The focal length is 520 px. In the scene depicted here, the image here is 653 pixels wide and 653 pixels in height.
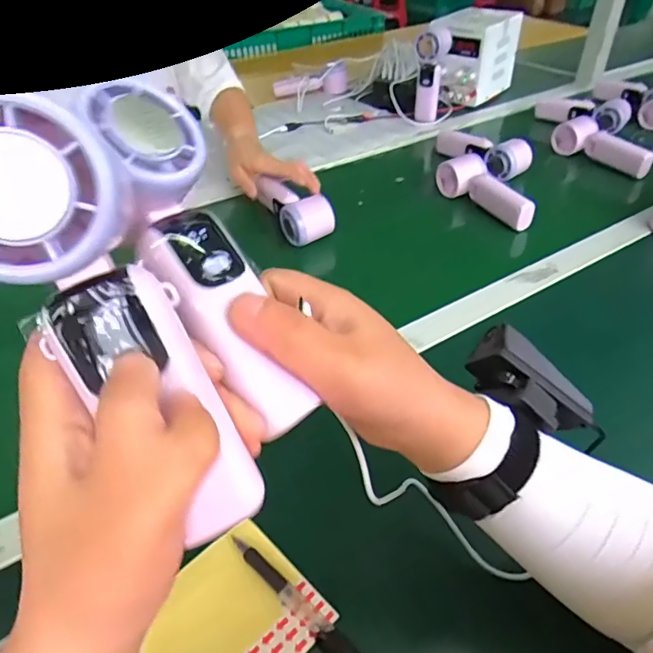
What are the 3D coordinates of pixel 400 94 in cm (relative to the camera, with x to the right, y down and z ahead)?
(15.3, -48.0, 106.7)

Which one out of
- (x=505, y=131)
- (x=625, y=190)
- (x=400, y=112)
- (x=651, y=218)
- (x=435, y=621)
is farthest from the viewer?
(x=505, y=131)

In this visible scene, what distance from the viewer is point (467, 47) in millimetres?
1047

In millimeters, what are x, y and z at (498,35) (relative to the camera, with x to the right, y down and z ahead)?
(353, -598, 1059)

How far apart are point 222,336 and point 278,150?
30.86 inches

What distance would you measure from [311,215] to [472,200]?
275 millimetres

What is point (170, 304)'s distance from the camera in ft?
0.62

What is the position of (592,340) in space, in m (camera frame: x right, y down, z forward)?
(0.275, 0.015, 0.531)

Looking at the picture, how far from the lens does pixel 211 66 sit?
89.8 centimetres

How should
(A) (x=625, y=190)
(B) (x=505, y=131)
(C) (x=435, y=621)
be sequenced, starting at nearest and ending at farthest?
(C) (x=435, y=621), (A) (x=625, y=190), (B) (x=505, y=131)

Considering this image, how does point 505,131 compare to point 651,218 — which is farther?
point 505,131

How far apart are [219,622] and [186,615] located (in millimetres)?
23

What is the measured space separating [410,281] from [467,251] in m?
0.09

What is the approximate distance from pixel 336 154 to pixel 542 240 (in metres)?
0.43

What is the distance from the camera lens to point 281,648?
32.9 centimetres

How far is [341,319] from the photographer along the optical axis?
240mm

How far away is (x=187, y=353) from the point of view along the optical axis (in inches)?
7.57

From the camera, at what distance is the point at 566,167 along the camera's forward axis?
0.92 metres

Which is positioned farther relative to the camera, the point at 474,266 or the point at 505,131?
the point at 505,131

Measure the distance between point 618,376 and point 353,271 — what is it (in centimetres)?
40.5

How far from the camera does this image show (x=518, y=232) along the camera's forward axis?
71.8 centimetres

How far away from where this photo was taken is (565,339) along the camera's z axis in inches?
21.85

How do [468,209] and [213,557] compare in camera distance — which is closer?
[213,557]
